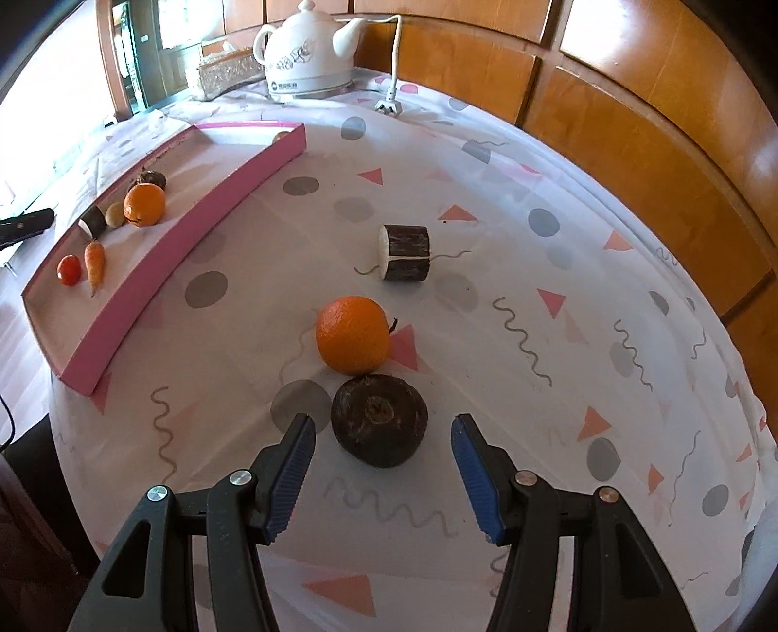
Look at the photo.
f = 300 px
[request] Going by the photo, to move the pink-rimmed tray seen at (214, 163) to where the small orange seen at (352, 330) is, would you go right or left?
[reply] right
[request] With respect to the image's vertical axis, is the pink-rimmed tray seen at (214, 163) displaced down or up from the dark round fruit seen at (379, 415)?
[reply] up
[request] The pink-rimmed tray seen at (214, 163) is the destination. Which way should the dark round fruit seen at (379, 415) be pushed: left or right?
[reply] left
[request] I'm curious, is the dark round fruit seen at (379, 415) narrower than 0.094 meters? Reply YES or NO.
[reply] YES.
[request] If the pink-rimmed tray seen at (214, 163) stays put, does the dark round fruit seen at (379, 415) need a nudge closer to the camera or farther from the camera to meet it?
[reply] farther
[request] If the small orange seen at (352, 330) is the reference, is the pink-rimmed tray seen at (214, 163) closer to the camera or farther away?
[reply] farther
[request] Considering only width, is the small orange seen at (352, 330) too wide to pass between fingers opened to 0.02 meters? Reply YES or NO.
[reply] YES.
